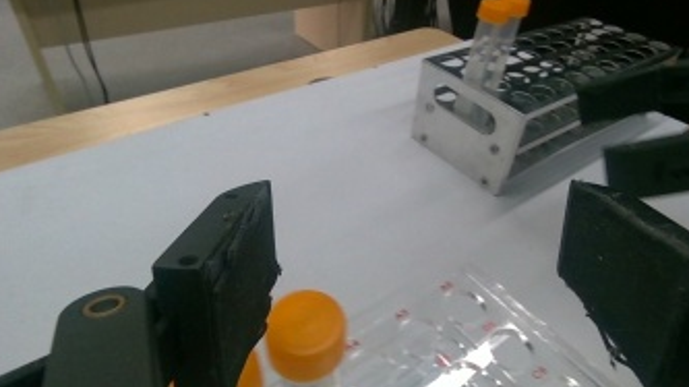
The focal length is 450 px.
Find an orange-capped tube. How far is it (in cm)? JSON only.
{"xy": [307, 330], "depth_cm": 11.1}
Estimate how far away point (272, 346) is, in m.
0.109
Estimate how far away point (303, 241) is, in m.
0.300
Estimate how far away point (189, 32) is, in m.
2.289
